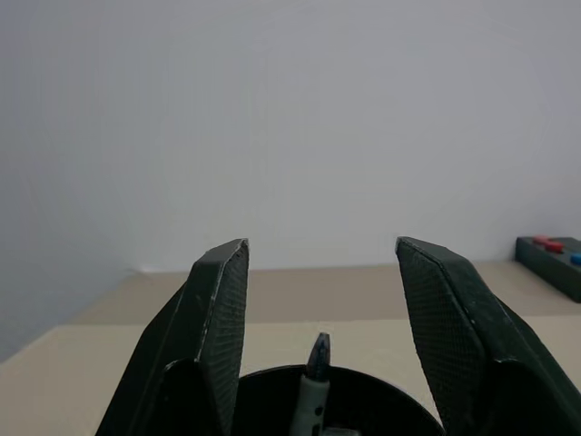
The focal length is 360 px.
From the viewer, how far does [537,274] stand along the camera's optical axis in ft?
1.771

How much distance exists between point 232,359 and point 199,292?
18 millimetres

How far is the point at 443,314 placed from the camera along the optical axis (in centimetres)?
7.0

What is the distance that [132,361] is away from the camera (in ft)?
0.200

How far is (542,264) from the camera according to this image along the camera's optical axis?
1.745ft

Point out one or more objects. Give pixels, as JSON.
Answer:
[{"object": "marker", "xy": [312, 386]}]

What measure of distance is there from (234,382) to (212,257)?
0.090 feet

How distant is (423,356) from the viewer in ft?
0.273

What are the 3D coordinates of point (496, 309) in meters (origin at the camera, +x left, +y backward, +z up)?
(-0.037, -0.064, -0.016)

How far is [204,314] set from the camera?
6.4 centimetres

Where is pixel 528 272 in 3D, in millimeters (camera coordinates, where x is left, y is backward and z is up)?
(-376, -564, -82)

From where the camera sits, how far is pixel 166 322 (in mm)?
65

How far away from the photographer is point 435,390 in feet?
0.252
